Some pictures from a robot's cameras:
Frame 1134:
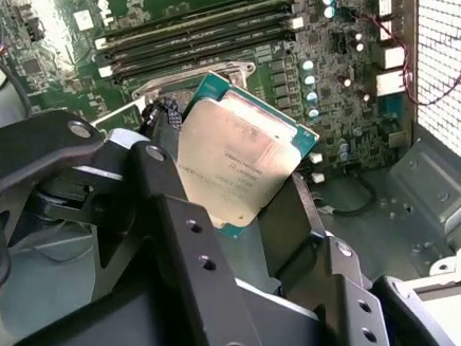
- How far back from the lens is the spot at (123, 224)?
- 11.2 centimeters
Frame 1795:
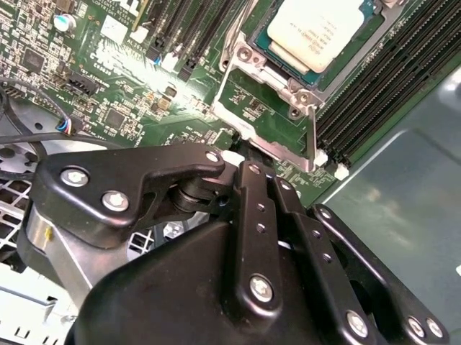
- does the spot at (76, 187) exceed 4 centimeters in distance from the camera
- yep
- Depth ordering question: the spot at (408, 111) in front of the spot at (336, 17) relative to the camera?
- nope
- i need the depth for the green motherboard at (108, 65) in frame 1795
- 18.0 centimeters
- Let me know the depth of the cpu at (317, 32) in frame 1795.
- 16.1 centimeters
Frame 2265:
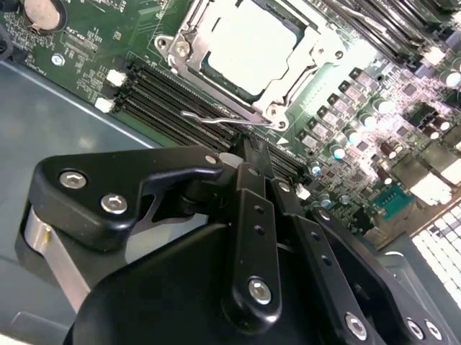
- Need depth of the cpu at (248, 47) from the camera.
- 16.9 centimeters
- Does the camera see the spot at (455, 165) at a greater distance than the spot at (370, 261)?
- yep
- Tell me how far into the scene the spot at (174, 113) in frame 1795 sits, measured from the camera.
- 19.7 centimeters
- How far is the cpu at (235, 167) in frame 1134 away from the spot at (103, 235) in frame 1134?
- 5.8 centimeters
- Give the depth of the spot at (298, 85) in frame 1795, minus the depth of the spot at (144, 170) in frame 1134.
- 7.8 centimeters
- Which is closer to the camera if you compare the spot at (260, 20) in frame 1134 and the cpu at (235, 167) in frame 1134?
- the cpu at (235, 167) in frame 1134
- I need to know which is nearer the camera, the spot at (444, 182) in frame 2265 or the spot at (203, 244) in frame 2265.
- the spot at (203, 244) in frame 2265
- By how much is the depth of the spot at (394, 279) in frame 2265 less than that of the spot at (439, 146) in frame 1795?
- 6.5 centimeters
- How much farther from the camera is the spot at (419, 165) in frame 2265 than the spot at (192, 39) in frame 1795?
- 2.7 centimeters
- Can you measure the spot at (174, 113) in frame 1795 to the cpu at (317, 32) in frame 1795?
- 10.2 centimeters
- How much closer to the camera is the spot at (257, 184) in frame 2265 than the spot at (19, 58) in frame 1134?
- 20.9 centimeters
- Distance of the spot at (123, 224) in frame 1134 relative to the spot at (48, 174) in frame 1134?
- 2.8 centimeters
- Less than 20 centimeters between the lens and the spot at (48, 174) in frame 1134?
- yep
